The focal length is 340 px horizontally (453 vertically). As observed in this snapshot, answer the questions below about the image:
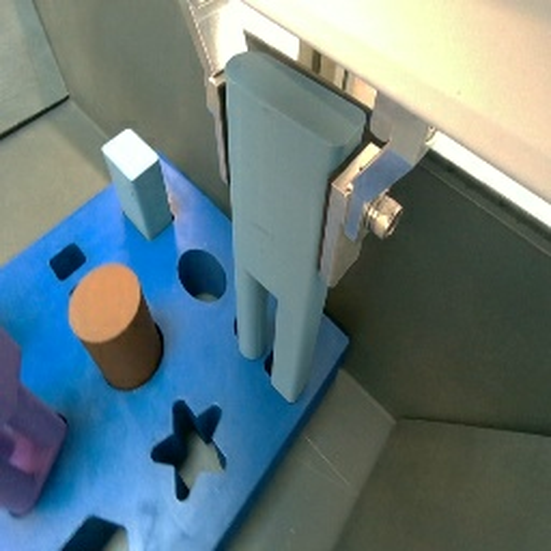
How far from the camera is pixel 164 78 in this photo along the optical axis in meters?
0.303

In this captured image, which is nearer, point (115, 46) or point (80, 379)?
point (80, 379)

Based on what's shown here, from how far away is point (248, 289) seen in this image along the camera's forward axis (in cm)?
18.5

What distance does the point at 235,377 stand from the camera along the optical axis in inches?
8.97

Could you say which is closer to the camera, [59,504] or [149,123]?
[59,504]

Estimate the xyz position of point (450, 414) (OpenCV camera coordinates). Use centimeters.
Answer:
(12.8, 7.3, 23.4)

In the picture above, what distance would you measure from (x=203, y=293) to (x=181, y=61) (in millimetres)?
151

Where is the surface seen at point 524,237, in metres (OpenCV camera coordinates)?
(0.131, -0.014, 0.171)

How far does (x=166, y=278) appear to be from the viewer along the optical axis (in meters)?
0.262

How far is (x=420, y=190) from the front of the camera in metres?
0.198

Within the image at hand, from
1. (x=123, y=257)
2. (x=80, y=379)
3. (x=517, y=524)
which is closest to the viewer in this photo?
(x=517, y=524)

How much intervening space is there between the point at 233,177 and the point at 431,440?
7.76 inches

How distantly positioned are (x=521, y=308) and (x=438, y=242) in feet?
0.166

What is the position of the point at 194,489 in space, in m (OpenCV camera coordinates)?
(-0.044, 0.095, 0.197)

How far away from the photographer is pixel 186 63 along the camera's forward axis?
0.275 metres

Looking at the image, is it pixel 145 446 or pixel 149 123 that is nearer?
pixel 145 446

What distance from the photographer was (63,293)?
0.832 ft

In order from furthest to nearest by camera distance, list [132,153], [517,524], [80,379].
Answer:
[132,153], [80,379], [517,524]

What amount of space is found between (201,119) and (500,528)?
0.962ft

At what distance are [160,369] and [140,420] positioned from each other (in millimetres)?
28

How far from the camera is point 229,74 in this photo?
11.5 centimetres

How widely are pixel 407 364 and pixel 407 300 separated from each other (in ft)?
0.134

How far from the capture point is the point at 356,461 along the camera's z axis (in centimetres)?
25.5
